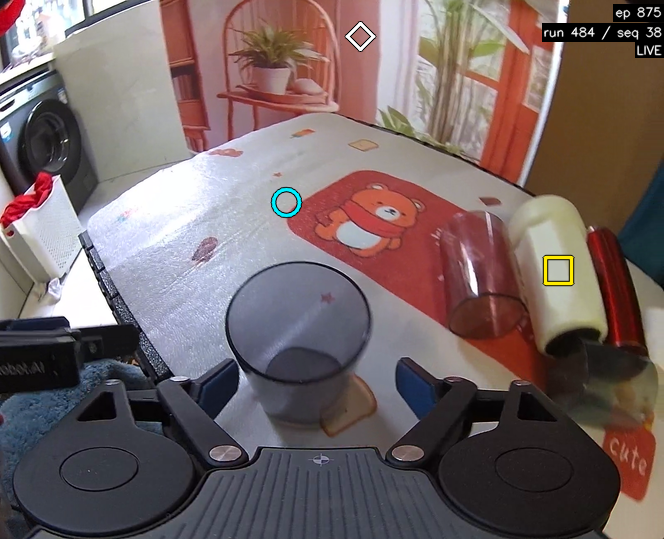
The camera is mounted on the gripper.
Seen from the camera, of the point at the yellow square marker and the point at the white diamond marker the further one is the point at the white diamond marker.
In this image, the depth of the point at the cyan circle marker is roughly 353 mm.
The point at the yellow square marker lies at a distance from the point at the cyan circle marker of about 294 mm.
